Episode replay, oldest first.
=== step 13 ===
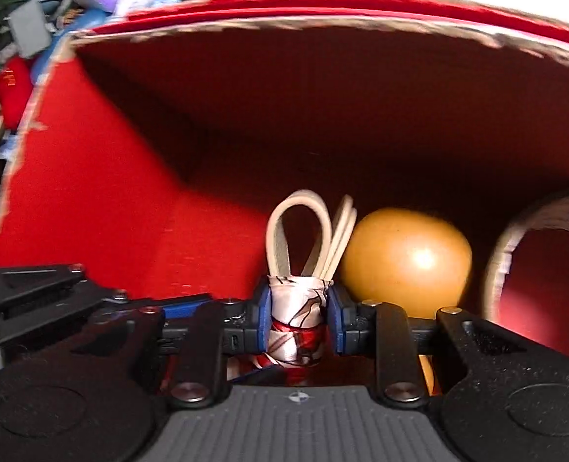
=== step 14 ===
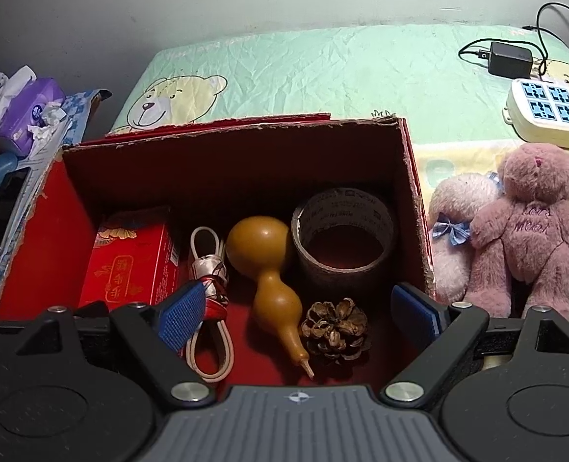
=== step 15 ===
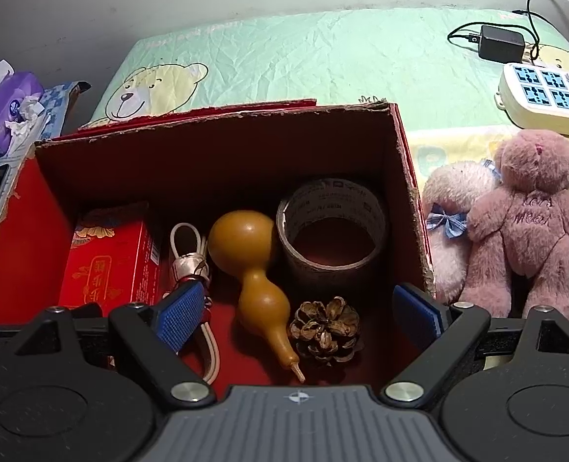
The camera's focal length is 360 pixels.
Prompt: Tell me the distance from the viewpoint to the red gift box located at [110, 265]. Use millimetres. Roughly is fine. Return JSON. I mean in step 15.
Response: {"value_mm": 284}

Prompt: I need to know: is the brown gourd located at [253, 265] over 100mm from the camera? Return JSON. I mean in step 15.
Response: {"value": true}

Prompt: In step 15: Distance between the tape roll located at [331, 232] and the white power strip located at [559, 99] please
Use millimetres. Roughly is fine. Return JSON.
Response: {"value_mm": 322}

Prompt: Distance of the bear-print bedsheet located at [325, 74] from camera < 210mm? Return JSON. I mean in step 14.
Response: {"value": false}

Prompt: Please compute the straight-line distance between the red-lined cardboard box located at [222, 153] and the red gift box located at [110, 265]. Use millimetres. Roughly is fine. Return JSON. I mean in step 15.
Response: {"value_mm": 136}

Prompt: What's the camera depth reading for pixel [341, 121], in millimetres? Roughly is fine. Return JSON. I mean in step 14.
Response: {"value_mm": 244}

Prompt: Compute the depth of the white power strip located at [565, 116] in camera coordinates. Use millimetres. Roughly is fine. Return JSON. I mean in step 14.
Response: {"value_mm": 331}

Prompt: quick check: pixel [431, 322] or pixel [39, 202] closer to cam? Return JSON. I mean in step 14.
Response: {"value": "pixel [431, 322]"}

